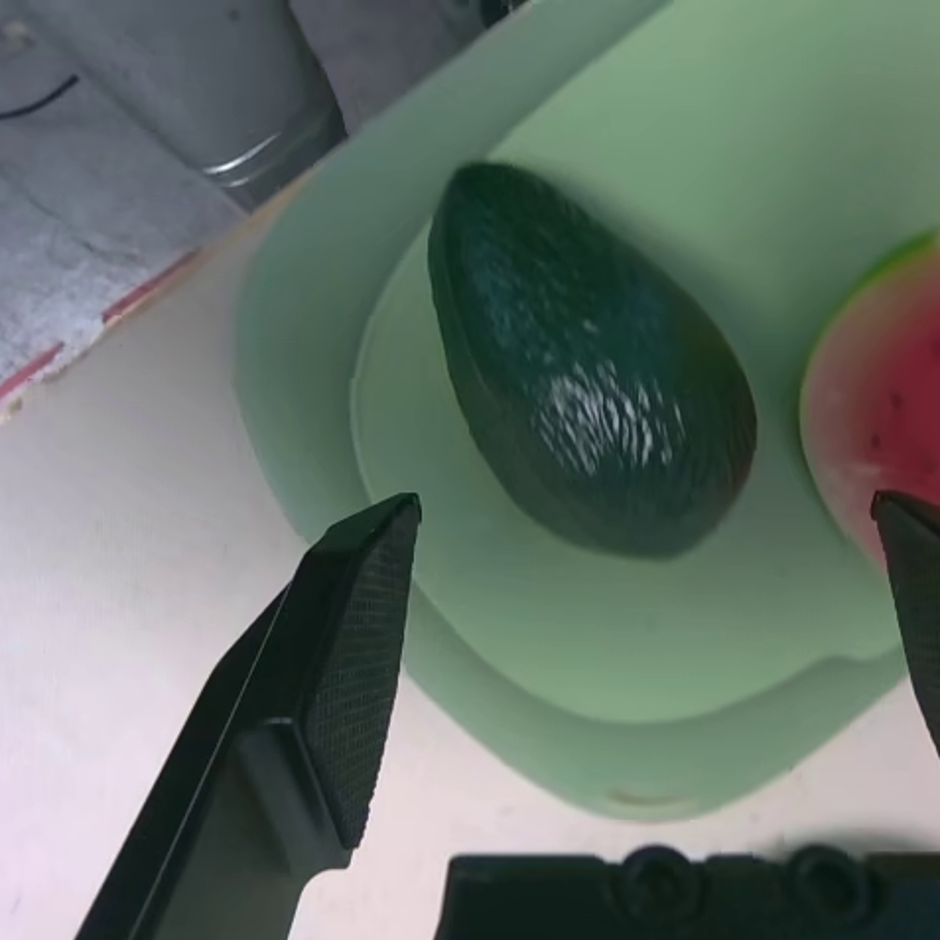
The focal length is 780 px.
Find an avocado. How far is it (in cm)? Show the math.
Position in the image: (584, 355)
Opposite edges: (429, 238), (724, 514)
Span in the image = √((724 − 429)² + (514 − 238)²) = 404 px
Actual span ≈ 8.7 cm
Distance = focal length × actual span ÷ span in the image = 780 × 8.7 ÷ 404 = 16.8 cm
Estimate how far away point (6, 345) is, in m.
0.815
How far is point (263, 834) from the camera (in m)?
0.079
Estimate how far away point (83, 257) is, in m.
0.817
